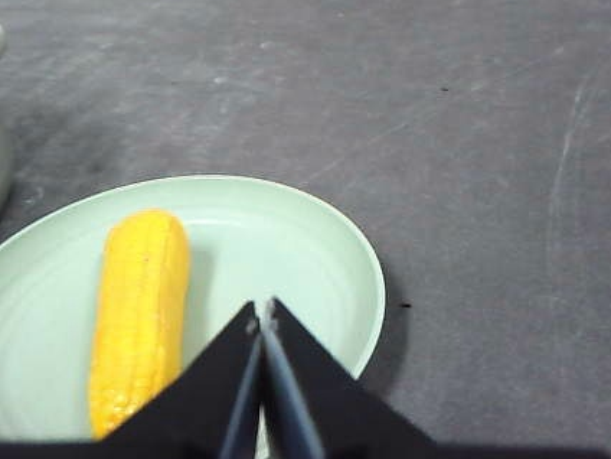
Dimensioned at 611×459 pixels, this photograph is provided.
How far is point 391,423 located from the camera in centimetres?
8.7

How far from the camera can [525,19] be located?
2.014 feet

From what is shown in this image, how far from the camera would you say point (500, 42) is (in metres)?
0.575

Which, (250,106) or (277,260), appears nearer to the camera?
(277,260)

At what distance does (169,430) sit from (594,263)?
0.297 meters

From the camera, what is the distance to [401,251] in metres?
0.351

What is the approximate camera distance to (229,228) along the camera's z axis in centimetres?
35.9

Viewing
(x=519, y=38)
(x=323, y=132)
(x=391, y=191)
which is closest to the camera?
(x=391, y=191)

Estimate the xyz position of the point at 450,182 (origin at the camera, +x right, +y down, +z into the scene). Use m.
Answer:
(0.088, -0.029, 0.400)

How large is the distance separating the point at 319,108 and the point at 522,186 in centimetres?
17.1

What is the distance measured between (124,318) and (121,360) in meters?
0.022

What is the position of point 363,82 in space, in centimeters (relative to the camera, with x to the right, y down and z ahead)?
(4.8, -12.0, 52.8)

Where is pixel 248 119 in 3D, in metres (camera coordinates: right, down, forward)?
(-0.043, -0.085, 0.491)

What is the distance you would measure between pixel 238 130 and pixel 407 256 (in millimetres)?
187

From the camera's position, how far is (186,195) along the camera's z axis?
0.370 metres

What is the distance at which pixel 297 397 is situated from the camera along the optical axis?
0.091 m

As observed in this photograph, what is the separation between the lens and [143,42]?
64.6 centimetres

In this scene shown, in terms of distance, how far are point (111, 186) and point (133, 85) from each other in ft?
0.551

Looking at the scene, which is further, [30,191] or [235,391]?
[30,191]

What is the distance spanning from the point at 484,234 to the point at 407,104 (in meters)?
0.165

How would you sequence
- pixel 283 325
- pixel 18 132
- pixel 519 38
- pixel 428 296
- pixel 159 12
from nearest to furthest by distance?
1. pixel 283 325
2. pixel 428 296
3. pixel 18 132
4. pixel 519 38
5. pixel 159 12

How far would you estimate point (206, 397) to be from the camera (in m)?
0.090

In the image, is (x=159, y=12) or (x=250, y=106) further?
(x=159, y=12)
